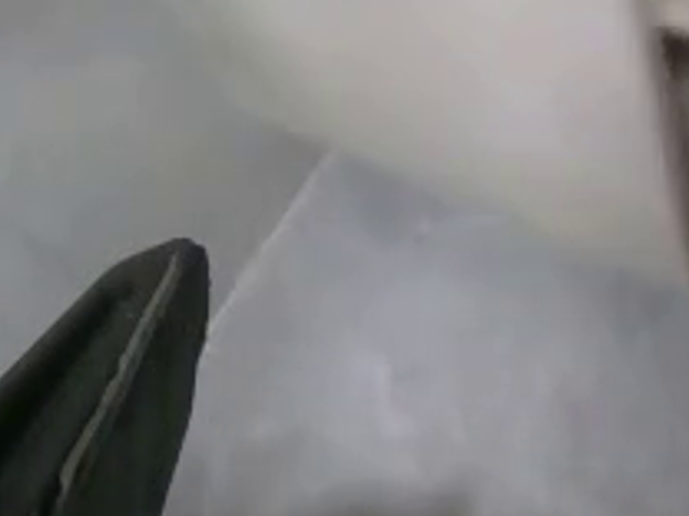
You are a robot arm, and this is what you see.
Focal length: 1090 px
larger camera distance pixel (x=521, y=391) or pixel (x=445, y=28): Pixel (x=521, y=391)
pixel (x=233, y=514) observed depth: 973mm
estimated depth of pixel (x=269, y=54): 833mm
measured depth of pixel (x=369, y=319): 992mm
estimated depth of pixel (x=604, y=368): 878mm
pixel (x=18, y=193) camera distance: 848mm
